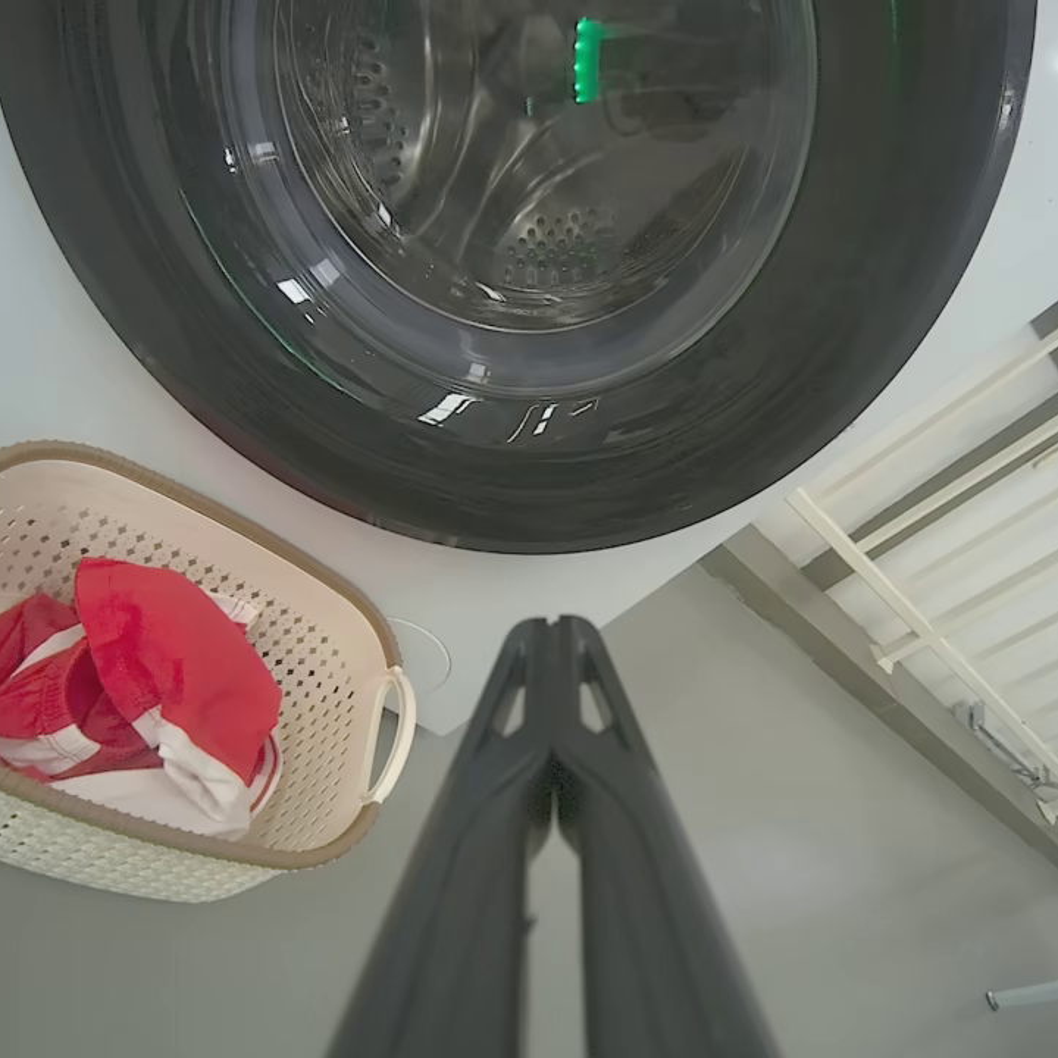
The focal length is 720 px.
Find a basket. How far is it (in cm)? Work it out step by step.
Pixel: (49, 504)
Edges: (48, 875), (205, 498)
Apparent size = √((205 − 48)² + (875 − 498)²) = 408 px
True size ≈ 23.7 cm
Distance from the camera = focal length × true size / apparent size = 720 × 23.7 / 408 = 41.8 cm
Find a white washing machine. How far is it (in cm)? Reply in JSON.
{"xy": [473, 274], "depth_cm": 45.5}
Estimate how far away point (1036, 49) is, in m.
0.35
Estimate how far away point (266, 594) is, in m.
0.53
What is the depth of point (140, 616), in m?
0.42
